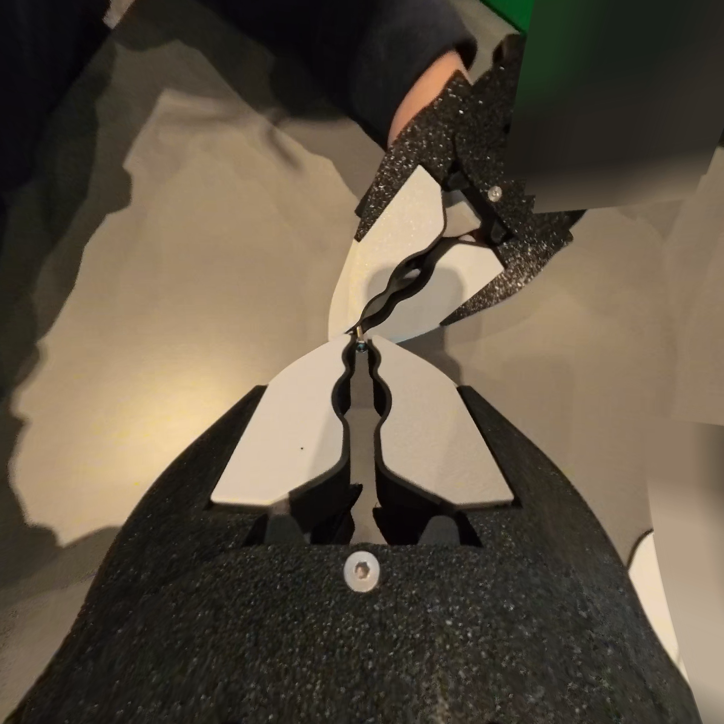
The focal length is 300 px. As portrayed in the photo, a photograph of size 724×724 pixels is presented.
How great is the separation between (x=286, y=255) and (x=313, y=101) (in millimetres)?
114

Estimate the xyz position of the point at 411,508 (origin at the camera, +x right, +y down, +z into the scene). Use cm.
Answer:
(1.1, 3.3, 6.8)

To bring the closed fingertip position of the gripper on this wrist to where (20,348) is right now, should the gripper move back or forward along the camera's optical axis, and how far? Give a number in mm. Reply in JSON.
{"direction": "forward", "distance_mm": 36}

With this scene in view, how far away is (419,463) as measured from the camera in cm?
7.1

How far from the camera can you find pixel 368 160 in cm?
22.3

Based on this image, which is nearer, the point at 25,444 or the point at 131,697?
the point at 131,697

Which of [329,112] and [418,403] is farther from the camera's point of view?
[329,112]

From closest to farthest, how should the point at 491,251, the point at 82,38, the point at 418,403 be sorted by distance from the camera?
1. the point at 418,403
2. the point at 491,251
3. the point at 82,38

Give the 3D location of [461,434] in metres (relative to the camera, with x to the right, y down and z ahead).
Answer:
(0.026, 0.019, 0.078)

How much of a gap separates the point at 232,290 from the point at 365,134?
0.493ft

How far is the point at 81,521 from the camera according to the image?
7.16 inches

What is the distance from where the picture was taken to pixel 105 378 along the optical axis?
7.35 inches

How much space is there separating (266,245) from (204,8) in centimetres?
16.3

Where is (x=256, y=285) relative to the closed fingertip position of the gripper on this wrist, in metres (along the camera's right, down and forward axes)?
(-0.072, -0.042, 0.063)

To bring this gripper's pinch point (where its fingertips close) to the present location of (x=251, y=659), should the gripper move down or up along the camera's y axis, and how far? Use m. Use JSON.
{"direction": "down", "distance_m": 0.049}

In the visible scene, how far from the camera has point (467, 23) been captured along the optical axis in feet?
0.79

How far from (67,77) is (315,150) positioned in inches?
5.88

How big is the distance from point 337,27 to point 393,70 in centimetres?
4.5

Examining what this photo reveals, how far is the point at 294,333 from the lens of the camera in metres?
0.21

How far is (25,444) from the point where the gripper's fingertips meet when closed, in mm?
209

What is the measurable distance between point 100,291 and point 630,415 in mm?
407

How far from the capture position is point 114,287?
18.9cm

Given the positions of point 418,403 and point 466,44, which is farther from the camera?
point 466,44

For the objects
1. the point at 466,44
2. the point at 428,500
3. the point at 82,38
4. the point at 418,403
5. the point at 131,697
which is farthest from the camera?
the point at 82,38

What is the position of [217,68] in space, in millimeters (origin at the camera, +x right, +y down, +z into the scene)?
(-97, -198, 204)

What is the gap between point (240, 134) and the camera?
0.676 ft

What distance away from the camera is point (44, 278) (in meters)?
0.18
